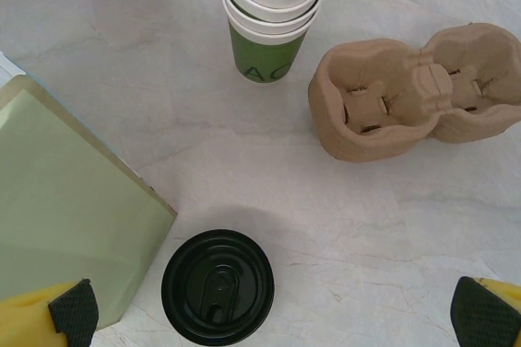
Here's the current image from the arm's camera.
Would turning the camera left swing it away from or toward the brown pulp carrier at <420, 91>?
away from
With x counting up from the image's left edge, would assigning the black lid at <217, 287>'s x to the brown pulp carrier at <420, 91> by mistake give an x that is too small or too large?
too small
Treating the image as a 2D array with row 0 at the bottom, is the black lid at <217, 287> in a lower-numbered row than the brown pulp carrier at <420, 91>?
yes
